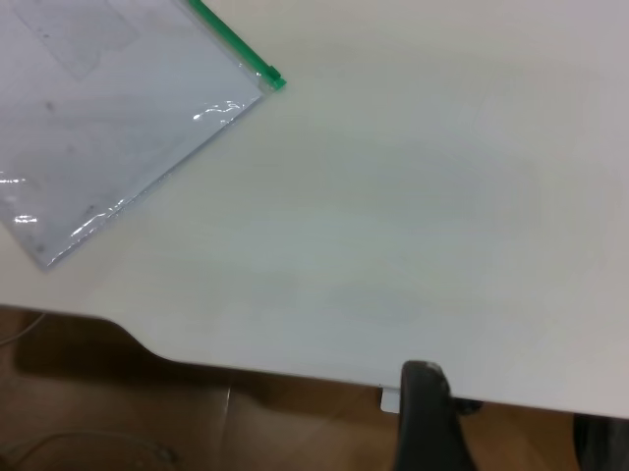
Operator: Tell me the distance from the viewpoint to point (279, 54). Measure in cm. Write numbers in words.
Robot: fifty centimetres
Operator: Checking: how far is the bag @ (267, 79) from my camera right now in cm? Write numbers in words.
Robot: forty-nine centimetres
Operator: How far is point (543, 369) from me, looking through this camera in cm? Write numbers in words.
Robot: forty-three centimetres
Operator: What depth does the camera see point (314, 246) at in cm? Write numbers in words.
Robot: forty-six centimetres
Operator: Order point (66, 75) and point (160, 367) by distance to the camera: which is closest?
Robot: point (66, 75)
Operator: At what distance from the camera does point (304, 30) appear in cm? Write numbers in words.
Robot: fifty-one centimetres
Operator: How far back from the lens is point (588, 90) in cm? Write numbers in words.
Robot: forty-nine centimetres
